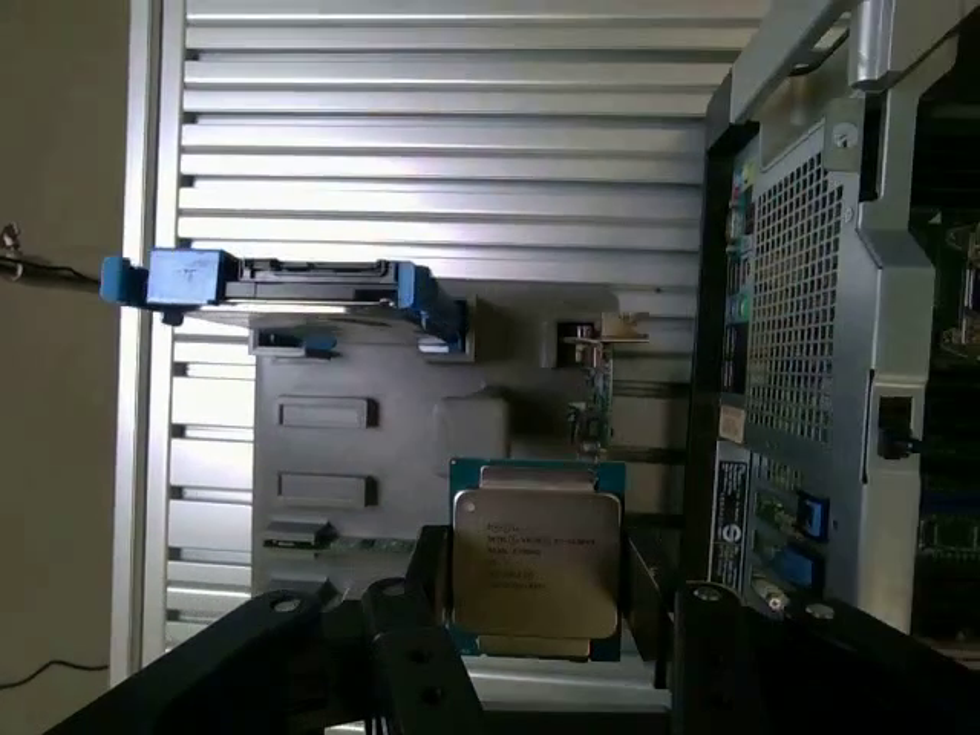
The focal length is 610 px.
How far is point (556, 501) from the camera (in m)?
0.137
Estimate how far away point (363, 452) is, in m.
0.358
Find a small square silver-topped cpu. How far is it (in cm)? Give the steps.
Pixel: (536, 552)
Edges: (533, 635), (538, 490)
Size in pixels = sqrt((538 - 533)^2 + (635 - 490)^2) = 145 px
True size: about 3.3 cm
Depth = focal length * true size / size in pixels = 610 * 3.3 / 145 = 13.9 cm
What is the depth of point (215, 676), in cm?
7.8
